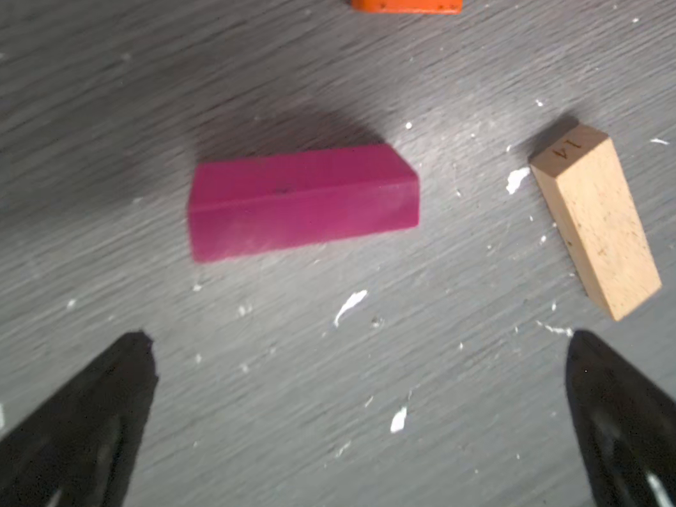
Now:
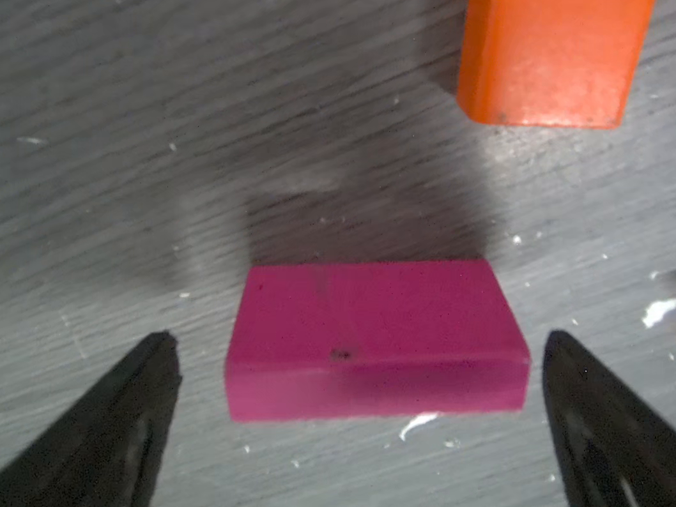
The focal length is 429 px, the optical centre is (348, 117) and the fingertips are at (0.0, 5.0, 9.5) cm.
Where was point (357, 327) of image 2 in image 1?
[291, 176]
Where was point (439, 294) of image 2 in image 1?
[355, 160]
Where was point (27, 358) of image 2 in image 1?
out of view
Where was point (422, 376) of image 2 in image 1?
[344, 206]
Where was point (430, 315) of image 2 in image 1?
[351, 170]
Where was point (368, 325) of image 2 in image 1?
[300, 175]
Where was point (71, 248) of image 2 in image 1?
[28, 161]
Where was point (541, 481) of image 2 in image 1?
[454, 351]
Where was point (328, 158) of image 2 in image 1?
[258, 62]
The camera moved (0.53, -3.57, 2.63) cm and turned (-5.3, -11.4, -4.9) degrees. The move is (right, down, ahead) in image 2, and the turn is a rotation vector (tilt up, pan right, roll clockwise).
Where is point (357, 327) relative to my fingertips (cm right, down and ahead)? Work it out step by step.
In image 1: (291, 176)
Lens distortion: small
Corrected for the turn = (291, 176) rotated by (5.3, 11.4, 4.9) degrees = (374, 134)
Parallax in y = 134 - 327 = -193 px
Pixels from centre = 134 - 117 = 17 px
Depth = (focal length * move down - pixels from centre * move ahead) / parallax = (429 * (-3.57) - 17 * 2.63) / (-193) = (-1531.53 - 44.71) / (-193) = -1576.24 / (-193) = 8.2 cm
Right of the camera ~ 0.2 cm
Down from the camera ~ 3.7 cm
Offset = (right, down, depth) - fingertips = (0.2, 3.7, 8.2) - (0.0, 5.0, 9.5) = (0.2, -1.3, -1.3) cm
Would closing now pinch that exact spot? maybe
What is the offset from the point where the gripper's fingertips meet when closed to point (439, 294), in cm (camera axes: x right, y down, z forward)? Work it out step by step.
In image 1: (355, 160)
Lens distortion: small
Corrected for the turn = (355, 160) rotated by (5.3, 11.4, 4.9) degrees = (439, 125)
Parallax in y = 125 - 294 = -169 px
Pixels from centre = 125 - 117 = 8 px
Depth = (focal length * move down - pixels from centre * move ahead) / parallax = (429 * (-3.57) - 8 * 2.63) / (-169) = (-1531.53 - 21.04) / (-169) = -1552.57 / (-169) = 9.2 cm
Right of the camera ~ 1.9 cm
Down from the camera ~ 3.6 cm
Offset = (right, down, depth) - fingertips = (1.9, 3.6, 9.2) - (0.0, 5.0, 9.5) = (1.9, -1.4, -0.3) cm
Would closing now pinch that exact spot? maybe
